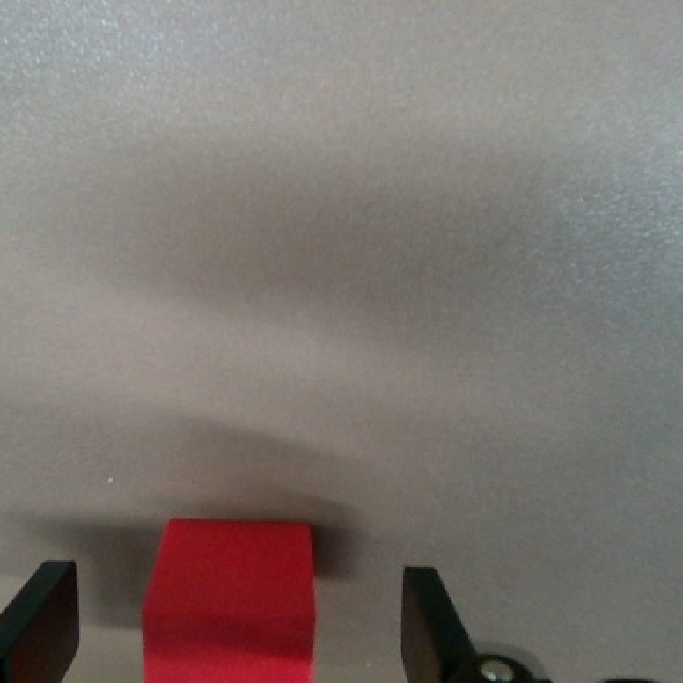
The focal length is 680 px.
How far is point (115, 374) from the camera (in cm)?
15.1
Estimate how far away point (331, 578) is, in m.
0.167
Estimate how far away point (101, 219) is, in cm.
14.1
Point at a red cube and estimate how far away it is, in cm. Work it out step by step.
Position in the image: (233, 636)
Opposite edges: (143, 629), (313, 635)
Apparent span = √((313 − 143)² + (635 − 629)²) = 170 px
Actual span ≈ 3.3 cm
Depth = focal length × actual span / apparent span = 680 × 3.3 / 170 = 13.2 cm
